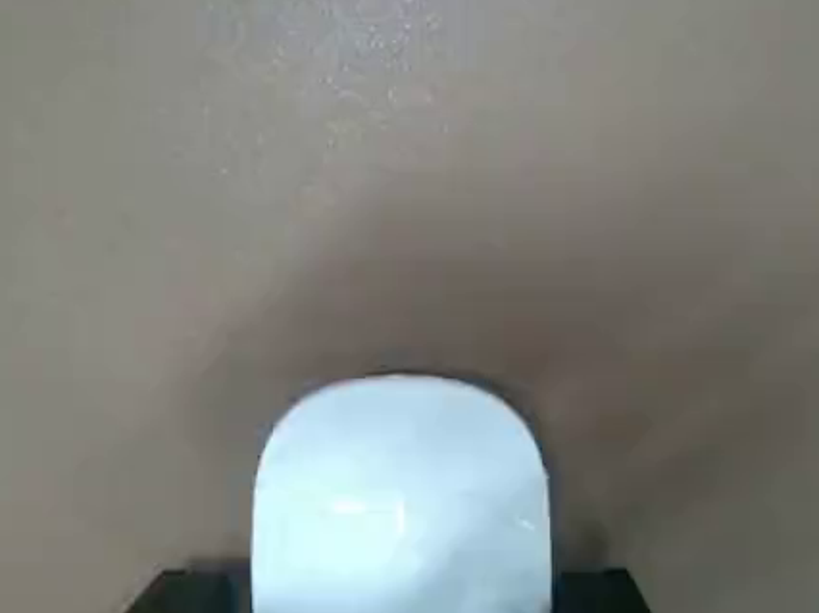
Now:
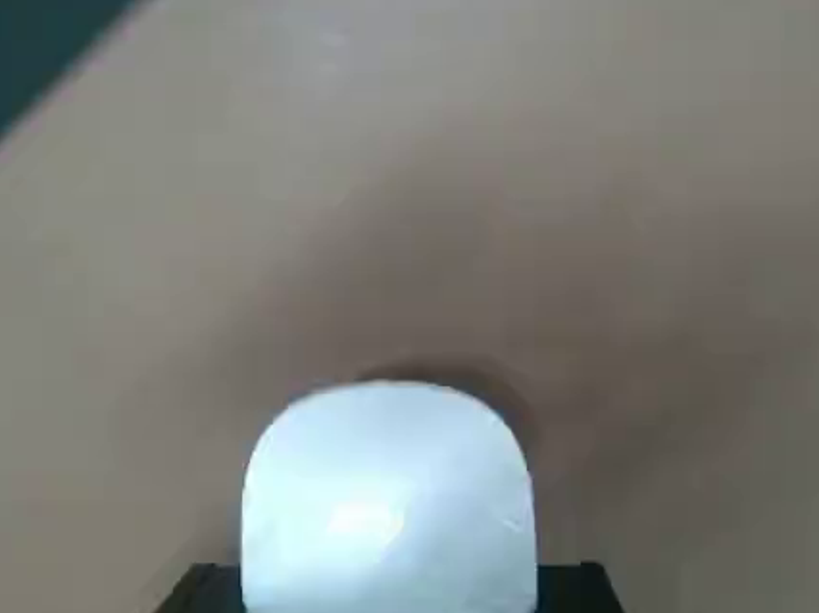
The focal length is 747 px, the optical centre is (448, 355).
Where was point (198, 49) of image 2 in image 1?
[57, 9]
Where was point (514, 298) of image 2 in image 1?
[422, 285]
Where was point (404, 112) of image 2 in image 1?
[289, 74]
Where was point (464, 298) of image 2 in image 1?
[366, 286]
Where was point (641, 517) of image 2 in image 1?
[580, 536]
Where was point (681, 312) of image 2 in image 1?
[615, 297]
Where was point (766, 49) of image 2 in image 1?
out of view
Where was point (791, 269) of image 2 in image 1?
[740, 245]
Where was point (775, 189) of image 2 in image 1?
[717, 152]
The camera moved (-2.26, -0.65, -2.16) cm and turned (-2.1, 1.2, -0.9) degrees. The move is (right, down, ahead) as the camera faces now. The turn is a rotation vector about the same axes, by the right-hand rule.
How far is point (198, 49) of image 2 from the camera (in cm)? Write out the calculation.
Match in image 1: (57, 9)
Lens distortion: small
With the camera's turn undone = (57, 9) rotated by (2.1, -1.2, 0.9) degrees = (35, -35)
Parallax in x = 35 - 198 = -163 px
Pixels from centre = 35 - 448 = -413 px
Depth = (focal length × move right - pixels from centre × move ahead) / parallax = (747 × (-2.26) - (-413) × (-2.16)) / (-163) = (-1688.22 - 892.08) / (-163) = -2580.3 / (-163) = 15.8 cm
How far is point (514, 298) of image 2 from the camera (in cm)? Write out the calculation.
Match in image 1: (422, 285)
Lens distortion: small
With the camera's turn undone = (422, 285) rotated by (2.1, -1.2, 0.9) degrees = (408, 257)
Parallax in x = 408 - 514 = -106 px
Pixels from centre = 408 - 448 = -40 px
Depth = (focal length × move right - pixels from centre × move ahead) / parallax = (747 × (-2.26) - (-40) × (-2.16)) / (-106) = (-1688.22 - 86.4) / (-106) = -1774.62 / (-106) = 16.7 cm
